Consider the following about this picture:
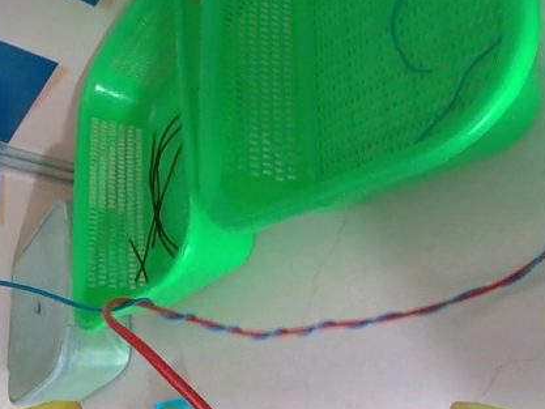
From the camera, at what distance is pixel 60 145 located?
0.915m

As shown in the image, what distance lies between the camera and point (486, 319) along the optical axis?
31.1 centimetres

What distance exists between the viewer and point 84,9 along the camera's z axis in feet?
2.133

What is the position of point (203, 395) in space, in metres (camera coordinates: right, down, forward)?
(-0.071, 0.197, 0.514)

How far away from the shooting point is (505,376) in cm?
29.5

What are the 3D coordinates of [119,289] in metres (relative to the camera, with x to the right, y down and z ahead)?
(-0.184, 0.102, 0.608)

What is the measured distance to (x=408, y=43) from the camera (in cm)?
40.5

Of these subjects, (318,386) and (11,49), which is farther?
(11,49)

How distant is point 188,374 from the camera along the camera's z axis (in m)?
0.543

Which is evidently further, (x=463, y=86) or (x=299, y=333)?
(x=299, y=333)

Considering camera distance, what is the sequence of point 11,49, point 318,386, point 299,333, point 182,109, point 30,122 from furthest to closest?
point 30,122, point 11,49, point 182,109, point 299,333, point 318,386

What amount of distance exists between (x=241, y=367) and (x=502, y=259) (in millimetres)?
266

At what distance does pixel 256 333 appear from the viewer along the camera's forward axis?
0.472m

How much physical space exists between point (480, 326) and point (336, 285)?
0.124m

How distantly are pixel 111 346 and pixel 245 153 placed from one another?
355mm

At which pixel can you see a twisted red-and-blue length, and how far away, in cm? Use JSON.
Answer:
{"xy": [366, 320], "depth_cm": 38.0}

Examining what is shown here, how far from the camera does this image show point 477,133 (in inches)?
9.55

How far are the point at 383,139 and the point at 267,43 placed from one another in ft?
0.505
